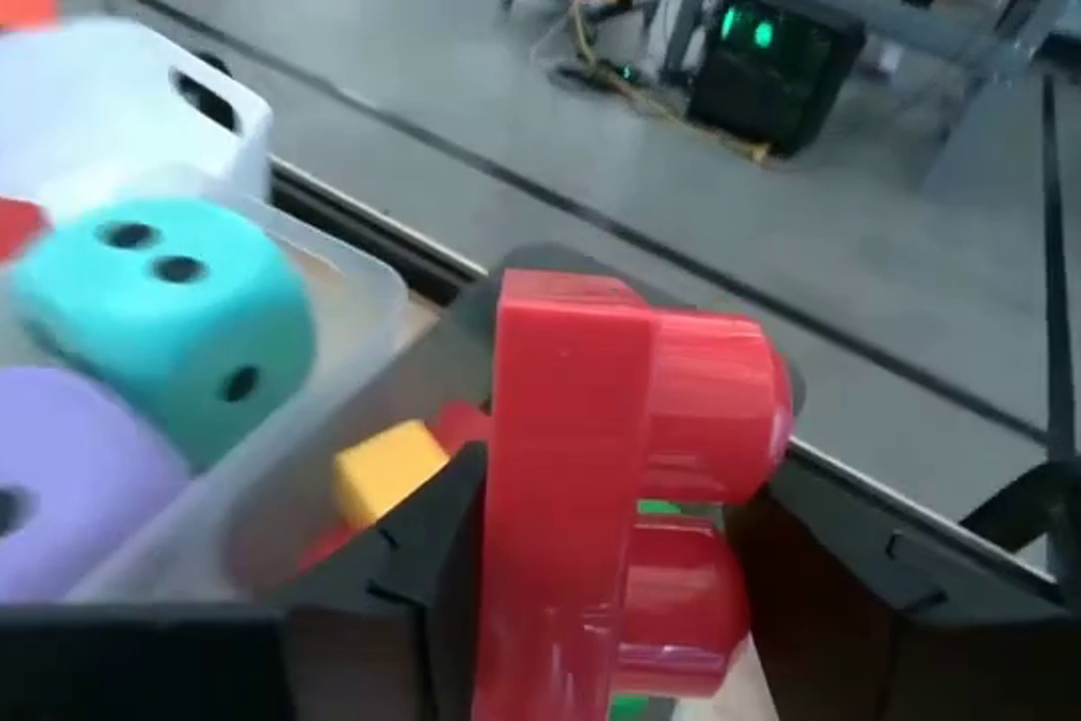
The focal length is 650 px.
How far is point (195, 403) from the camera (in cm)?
23.6
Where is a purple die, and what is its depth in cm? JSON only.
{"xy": [47, 471], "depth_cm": 17.5}
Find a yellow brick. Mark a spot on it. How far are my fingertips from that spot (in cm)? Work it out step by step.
Where the fingertips would meet: at (617, 474), depth ≈ 10.9 cm
Yellow brick: at (389, 463), depth ≈ 21.6 cm
Forward = object depth - fingertip depth = 21.6 - 10.9 = 10.7 cm
Right of the fingertips ≈ -6.5 cm
Down from the fingertips ≈ 1.5 cm
Total distance = √(forward² + right² + down²) = √(10.7² + (-6.5)² + 1.5²) = 12.6 cm
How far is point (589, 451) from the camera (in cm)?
7.7
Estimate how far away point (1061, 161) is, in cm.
324.5
